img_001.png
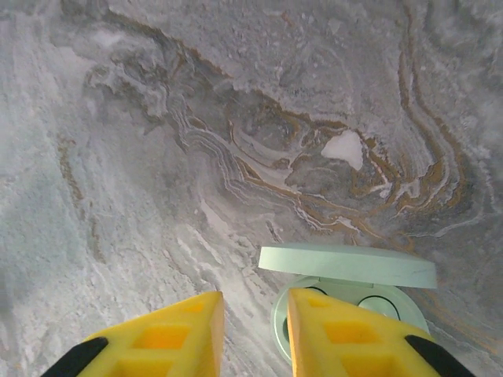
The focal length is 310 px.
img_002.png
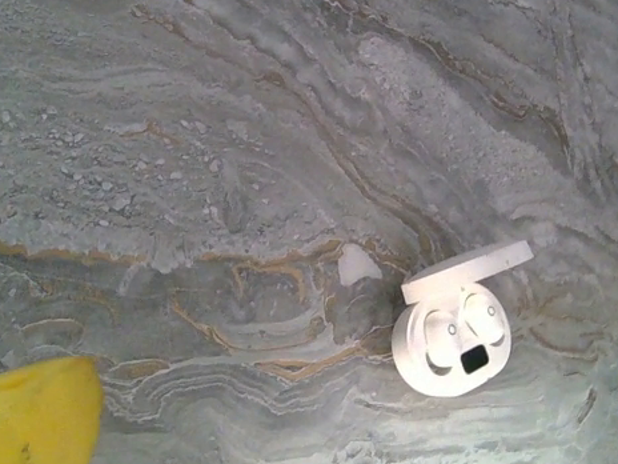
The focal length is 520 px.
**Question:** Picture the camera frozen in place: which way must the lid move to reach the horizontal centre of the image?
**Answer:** left

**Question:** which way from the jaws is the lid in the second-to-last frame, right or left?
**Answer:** right

